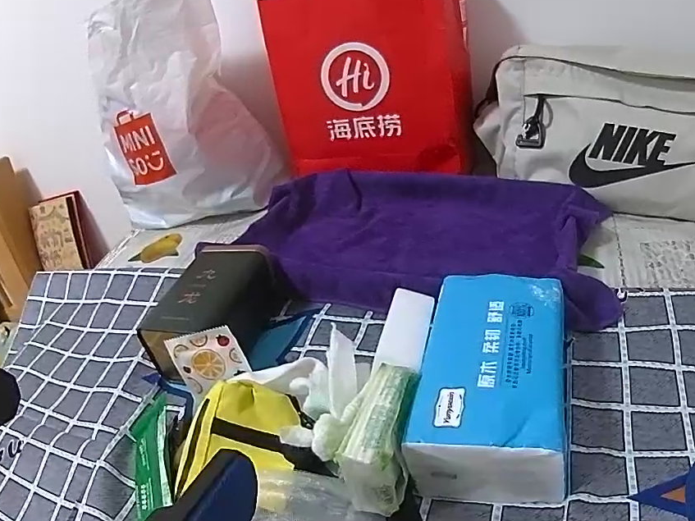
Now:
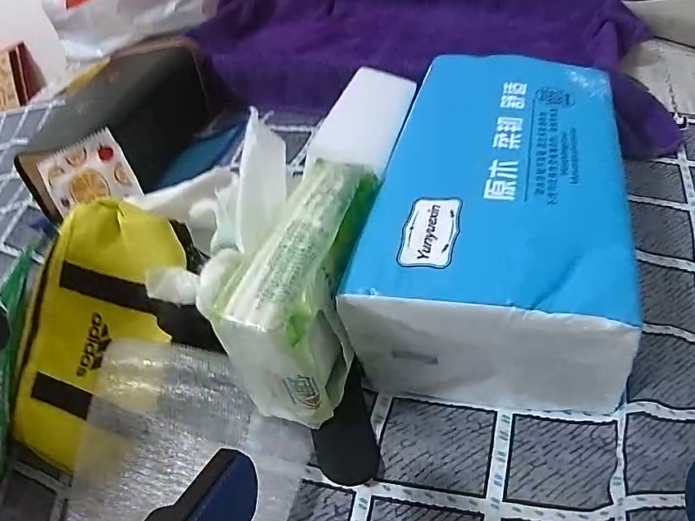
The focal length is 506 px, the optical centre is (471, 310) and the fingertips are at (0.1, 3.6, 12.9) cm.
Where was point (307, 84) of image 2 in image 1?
[354, 288]
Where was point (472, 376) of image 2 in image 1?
[476, 485]
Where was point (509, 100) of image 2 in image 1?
[492, 316]
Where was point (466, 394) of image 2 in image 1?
[474, 495]
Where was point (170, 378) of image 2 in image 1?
[294, 490]
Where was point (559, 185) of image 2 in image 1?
[519, 375]
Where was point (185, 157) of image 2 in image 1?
[268, 336]
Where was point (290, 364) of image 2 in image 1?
[380, 480]
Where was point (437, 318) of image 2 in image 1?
[455, 454]
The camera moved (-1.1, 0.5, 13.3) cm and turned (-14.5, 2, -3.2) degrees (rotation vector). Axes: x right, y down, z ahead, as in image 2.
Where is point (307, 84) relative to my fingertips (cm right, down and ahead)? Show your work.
Match in image 1: (354, 288)
Lens distortion: too large to triangulate
Estimated depth ~ 27.3 cm
Right of the camera ~ -9.9 cm
Down from the camera ~ -13.6 cm
Offset = (right, down, depth) - fingertips = (-9.9, -13.6, 27.3) - (0.1, 3.6, 12.9) = (-10.0, -17.2, 14.4) cm
If I closed now, would that point be between the fingertips? no
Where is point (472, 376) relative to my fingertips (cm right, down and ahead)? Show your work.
Match in image 1: (476, 485)
Lens distortion: too large to triangulate
Estimated depth ~ 16.4 cm
Right of the camera = (x - centre x) * depth / focal length = (472 - 471) * 16.4 / 506 = 0.0 cm
Down from the camera = (y - centre y) * depth / focal length = (376 - 310) * 16.4 / 506 = 2.1 cm
Offset = (right, down, depth) - fingertips = (0.0, 2.1, 16.4) - (0.1, 3.6, 12.9) = (-0.1, -1.5, 3.5) cm
If I closed now, would that point be between the fingertips? no
